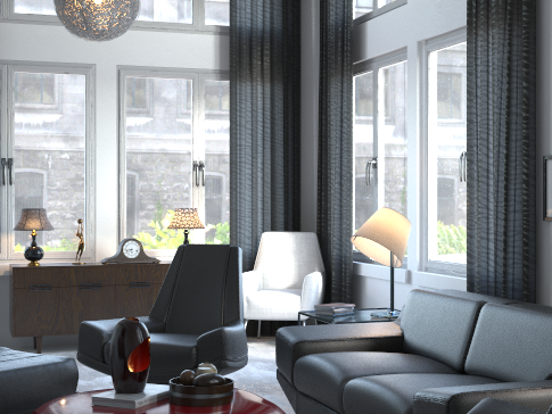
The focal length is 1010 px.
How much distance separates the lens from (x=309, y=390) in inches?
178

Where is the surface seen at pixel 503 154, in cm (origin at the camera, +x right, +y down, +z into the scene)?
(119, -28, 520)

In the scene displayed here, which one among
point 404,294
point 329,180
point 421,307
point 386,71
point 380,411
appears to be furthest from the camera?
point 329,180

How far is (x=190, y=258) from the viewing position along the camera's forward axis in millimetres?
5633

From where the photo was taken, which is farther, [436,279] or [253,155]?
[253,155]

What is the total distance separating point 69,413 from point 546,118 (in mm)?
2758

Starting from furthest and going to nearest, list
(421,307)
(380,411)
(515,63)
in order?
(515,63), (421,307), (380,411)

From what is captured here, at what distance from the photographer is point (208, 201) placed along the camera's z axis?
311 inches

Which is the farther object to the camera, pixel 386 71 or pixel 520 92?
pixel 386 71

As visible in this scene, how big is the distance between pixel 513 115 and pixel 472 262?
0.89 metres

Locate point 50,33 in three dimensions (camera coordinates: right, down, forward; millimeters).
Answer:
(-1659, -1280, 7518)

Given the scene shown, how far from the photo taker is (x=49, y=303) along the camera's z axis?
7041 millimetres

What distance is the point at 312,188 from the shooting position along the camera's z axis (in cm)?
814

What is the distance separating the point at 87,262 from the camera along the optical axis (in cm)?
754

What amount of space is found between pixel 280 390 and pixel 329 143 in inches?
102

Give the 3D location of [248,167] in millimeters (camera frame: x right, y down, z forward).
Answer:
(-210, -305, 7858)

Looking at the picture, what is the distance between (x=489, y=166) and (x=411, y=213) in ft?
3.94

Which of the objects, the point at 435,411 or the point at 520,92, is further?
the point at 520,92

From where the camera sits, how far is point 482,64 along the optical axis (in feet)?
17.7

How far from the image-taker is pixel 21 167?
7481 millimetres

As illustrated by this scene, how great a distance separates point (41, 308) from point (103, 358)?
2083mm

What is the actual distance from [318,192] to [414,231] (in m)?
1.49

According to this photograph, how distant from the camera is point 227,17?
7939mm
